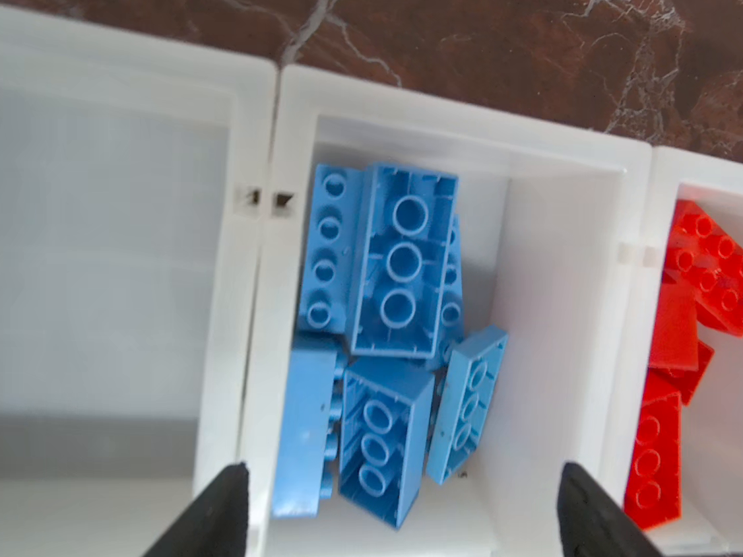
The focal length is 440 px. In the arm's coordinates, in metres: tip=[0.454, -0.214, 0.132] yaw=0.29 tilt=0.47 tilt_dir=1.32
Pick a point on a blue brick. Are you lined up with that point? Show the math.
Blue brick: pixel (319, 362)
Going straight down, the gripper lands at: (343, 361)
Gap right in the image: about -0.009 m
Gap up in the image: about 0.001 m
Image right, in the arm's axes = (cos(yaw), sin(yaw)) = (cos(0.29), sin(0.29)) = (0.958, 0.286)
Image up, in the arm's axes = (-sin(yaw), cos(yaw)) = (-0.286, 0.958)
Move = gap right * image right + gap up * image up = -0.009 * (0.958, 0.286) + 0.001 * (-0.286, 0.958) = (-0.009, -0.002) m
Target = tip + move = (0.454, -0.214) + (-0.009, -0.002) = (0.445, -0.216) m
Length of the move = sqrt((-0.009)^2 + (-0.002)^2) = 0.009 m
Lined up (within 0.02 m)? 0.009 < 0.02, so yes
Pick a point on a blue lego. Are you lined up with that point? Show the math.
Blue lego: pixel (477, 357)
Going straight down, the gripper lands at: (343, 361)
Gap right in the image: about 0.053 m
Gap up in the image: about 0.000 m
Image right, in the arm's axes = (cos(yaw), sin(yaw)) = (cos(0.29), sin(0.29)) = (0.958, 0.286)
Image up, in the arm's axes = (-sin(yaw), cos(yaw)) = (-0.286, 0.958)
Move = gap right * image right + gap up * image up = 0.053 * (0.958, 0.286) + 0.000 * (-0.286, 0.958) = (0.051, 0.015) m
Target = tip + move = (0.454, -0.214) + (0.051, 0.015) = (0.505, -0.199) m
Length of the move = sqrt(0.051^2 + 0.015^2) = 0.053 m
Lined up (within 0.02 m)? 0.053 >= 0.02, so no
